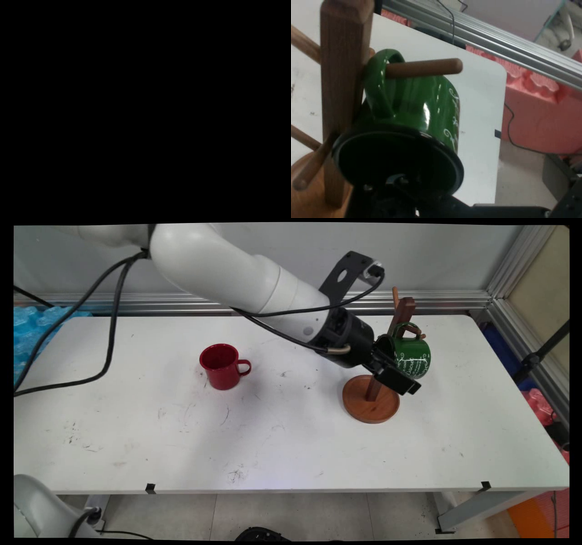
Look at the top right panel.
the spot at (524,85) to the green mug at (422,104) straight line: 898 mm.
measured distance the spot at (403,52) to the spot at (521,115): 657 mm.
distance from camera to the green mug at (422,104): 176 mm.
viewer distance to the spot at (409,71): 162 mm.
the spot at (564,23) distance from lens: 2121 mm.
